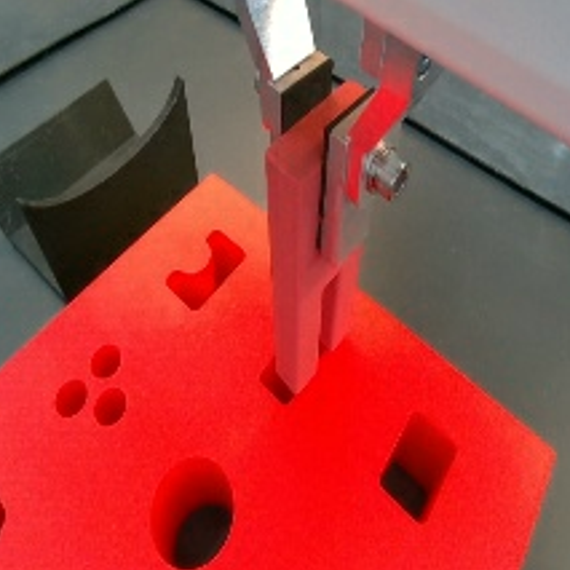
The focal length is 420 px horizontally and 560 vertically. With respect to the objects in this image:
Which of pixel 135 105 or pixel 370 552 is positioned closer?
pixel 370 552

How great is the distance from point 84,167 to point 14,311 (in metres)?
0.11

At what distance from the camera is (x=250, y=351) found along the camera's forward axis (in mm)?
215

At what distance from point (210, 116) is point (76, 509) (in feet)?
0.94

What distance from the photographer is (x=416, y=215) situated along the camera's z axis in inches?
13.15

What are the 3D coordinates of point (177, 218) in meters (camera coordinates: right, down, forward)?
(-0.065, -0.031, 0.259)

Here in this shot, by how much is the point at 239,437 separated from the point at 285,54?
126mm

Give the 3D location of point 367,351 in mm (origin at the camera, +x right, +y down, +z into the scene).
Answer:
(43, 26, 216)

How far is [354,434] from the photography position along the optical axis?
7.64 inches

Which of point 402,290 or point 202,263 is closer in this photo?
point 202,263

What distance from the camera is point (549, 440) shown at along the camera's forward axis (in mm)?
246

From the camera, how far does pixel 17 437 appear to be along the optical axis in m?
0.19

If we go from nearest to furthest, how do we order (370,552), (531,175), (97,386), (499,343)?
(370,552) < (97,386) < (499,343) < (531,175)

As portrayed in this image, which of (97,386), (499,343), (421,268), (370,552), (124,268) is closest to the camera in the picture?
(370,552)

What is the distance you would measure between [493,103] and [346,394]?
0.26m

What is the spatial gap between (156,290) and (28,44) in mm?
324

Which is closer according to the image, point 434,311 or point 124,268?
point 124,268

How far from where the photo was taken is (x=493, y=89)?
0.07m

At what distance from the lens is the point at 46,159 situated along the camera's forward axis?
0.33 m

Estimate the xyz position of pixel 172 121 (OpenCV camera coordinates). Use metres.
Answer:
(-0.077, -0.084, 0.292)

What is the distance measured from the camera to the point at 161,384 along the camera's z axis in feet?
0.67

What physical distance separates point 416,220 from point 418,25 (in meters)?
0.28

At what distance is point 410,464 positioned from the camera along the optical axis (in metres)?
0.23
